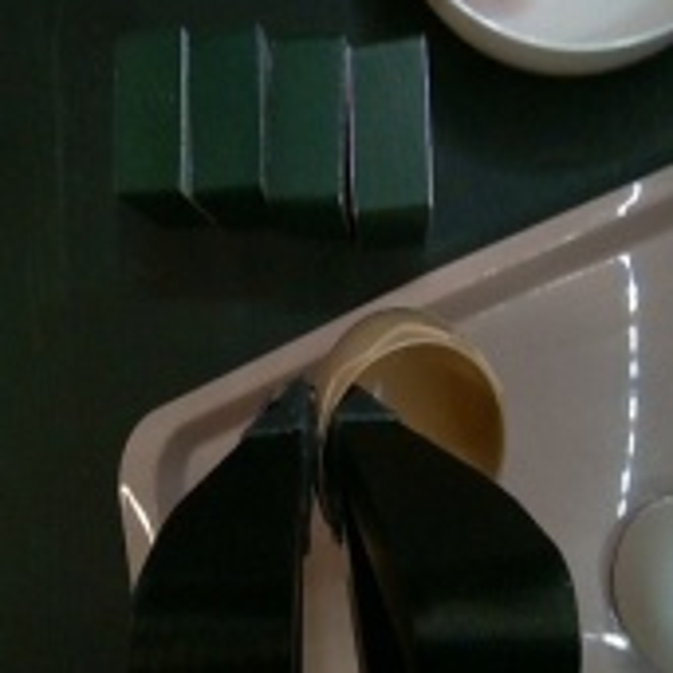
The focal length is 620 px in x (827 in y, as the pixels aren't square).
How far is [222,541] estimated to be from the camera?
8.1 centimetres

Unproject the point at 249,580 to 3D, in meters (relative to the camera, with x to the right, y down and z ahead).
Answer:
(-0.011, 0.022, 0.075)

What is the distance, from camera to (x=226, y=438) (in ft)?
0.725

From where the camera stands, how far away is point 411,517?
87 millimetres

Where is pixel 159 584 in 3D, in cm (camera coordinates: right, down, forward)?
(-2.1, 2.3, 7.3)

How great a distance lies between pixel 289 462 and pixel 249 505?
14mm

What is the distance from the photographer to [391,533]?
8.4 centimetres

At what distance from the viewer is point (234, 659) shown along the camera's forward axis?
0.229 feet

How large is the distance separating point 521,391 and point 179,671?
0.160m

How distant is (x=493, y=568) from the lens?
0.076 m

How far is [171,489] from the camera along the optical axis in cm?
21.7

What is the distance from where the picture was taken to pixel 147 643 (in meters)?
0.069

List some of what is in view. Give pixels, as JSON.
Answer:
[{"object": "eggshell", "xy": [430, 383]}, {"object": "flat pink board", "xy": [529, 423]}]
